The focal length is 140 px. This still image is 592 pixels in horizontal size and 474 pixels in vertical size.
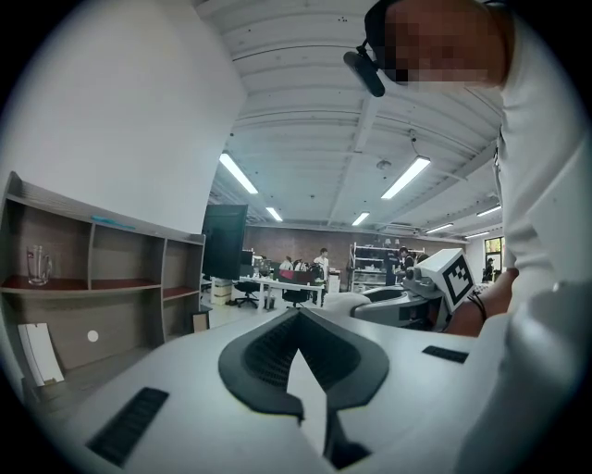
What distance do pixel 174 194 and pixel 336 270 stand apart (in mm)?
4690

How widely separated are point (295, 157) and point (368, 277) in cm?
438.7

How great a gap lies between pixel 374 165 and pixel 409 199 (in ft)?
5.895

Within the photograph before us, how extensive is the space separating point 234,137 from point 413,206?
4.253 metres

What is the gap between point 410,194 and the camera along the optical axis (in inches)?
105.72

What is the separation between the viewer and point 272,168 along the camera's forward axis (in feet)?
8.332

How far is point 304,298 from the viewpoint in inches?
105.67

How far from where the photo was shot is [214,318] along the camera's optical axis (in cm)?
217.2

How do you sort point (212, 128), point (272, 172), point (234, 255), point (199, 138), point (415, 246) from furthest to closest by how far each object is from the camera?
point (415, 246) → point (272, 172) → point (234, 255) → point (212, 128) → point (199, 138)

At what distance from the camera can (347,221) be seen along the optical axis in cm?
438.0

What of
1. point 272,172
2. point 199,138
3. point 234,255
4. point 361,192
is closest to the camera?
point 199,138

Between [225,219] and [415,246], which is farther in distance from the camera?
[415,246]

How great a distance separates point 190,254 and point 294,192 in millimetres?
3058

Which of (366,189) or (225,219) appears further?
(366,189)

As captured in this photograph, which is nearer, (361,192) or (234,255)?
(234,255)

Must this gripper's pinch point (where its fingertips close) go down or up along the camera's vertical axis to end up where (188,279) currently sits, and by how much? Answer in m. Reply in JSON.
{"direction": "down", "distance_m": 0.196}

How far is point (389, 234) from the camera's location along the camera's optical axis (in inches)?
179.19

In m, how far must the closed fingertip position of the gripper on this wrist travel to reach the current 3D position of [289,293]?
2.893

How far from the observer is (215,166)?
93.1cm

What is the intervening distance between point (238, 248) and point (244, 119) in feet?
5.516

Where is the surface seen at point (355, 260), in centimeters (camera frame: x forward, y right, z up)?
(458.8, 215.4, -77.3)

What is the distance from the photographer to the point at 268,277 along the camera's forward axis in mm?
2919

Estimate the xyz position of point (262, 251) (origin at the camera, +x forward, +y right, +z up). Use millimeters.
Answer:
(4686, -1082, -442)

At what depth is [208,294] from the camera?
3.305 meters

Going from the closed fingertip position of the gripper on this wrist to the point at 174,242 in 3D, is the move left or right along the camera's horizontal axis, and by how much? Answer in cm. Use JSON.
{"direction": "left", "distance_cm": 68.5}

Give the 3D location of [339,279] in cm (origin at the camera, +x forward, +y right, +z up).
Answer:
(469.3, 159.7, -144.1)

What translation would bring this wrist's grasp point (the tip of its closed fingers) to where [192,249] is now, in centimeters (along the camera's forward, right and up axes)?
(63.2, -62.4, -1.4)
